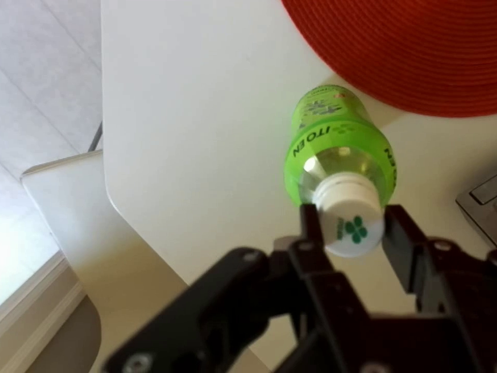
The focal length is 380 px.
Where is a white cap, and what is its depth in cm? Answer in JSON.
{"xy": [346, 200], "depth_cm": 15.7}
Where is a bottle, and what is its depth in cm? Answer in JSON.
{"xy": [339, 174], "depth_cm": 17.8}
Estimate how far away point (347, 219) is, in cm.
16.0
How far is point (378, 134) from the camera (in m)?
0.198
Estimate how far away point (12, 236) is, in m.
1.297
